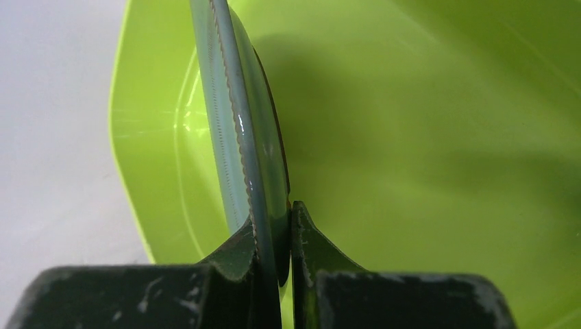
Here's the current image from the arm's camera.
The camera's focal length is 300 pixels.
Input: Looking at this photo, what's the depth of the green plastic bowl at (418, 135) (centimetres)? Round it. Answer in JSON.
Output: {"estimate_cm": 17}
